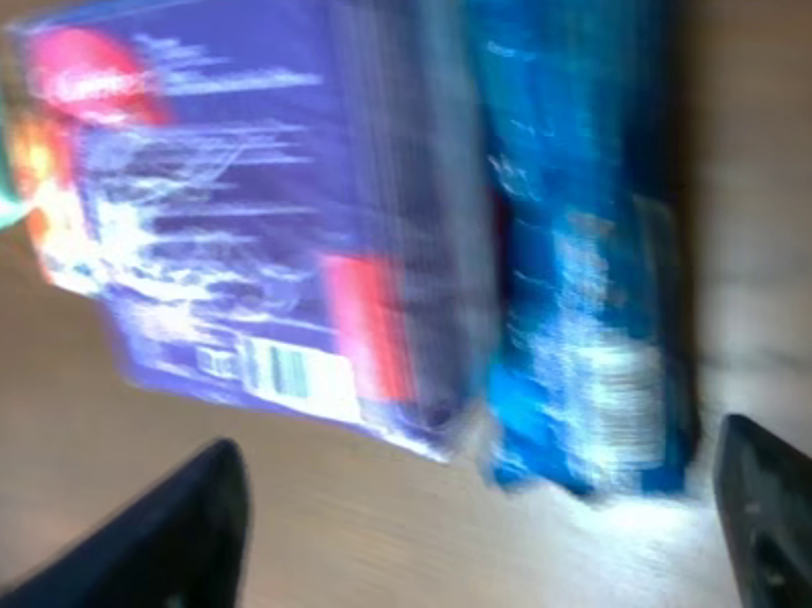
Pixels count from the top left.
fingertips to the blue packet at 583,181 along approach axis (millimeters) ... 56
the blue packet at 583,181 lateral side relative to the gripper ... right
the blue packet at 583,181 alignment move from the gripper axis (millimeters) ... 24 right; 26 up
